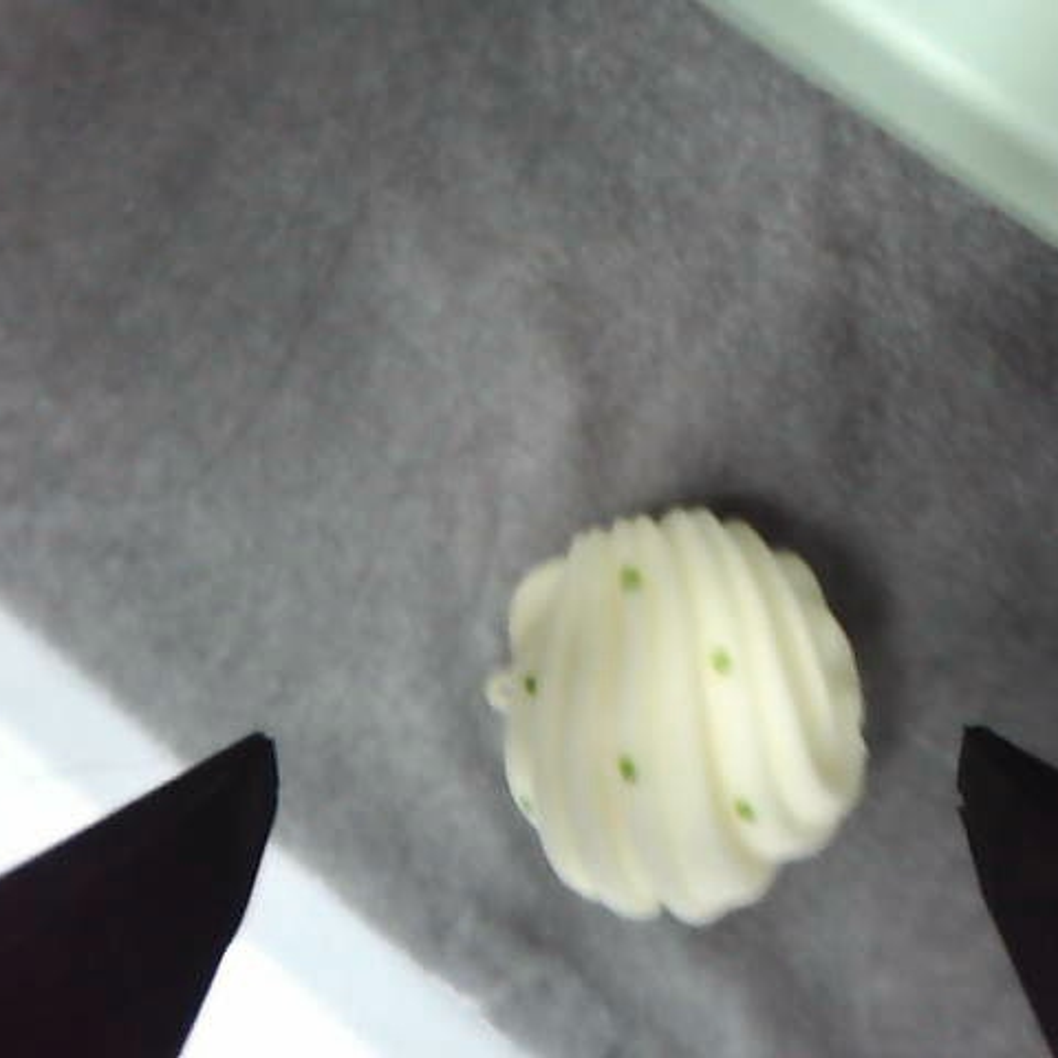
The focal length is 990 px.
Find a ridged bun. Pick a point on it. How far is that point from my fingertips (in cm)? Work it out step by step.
Where the fingertips would meet: at (625, 764), depth ≈ 12.3 cm
Ridged bun: at (688, 710), depth ≈ 13.5 cm
Ahead = object depth − fingertip depth = 13.5 − 12.3 = 1.2 cm
Right of the fingertips ≈ 0.9 cm
Down from the fingertips ≈ -0.4 cm
Distance = √(ahead² + right² + down²) = √(1.2² + 0.9² + (-0.4)²) = 1.6 cm
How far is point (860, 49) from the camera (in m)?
0.106
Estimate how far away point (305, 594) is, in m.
0.171
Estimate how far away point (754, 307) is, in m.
0.155
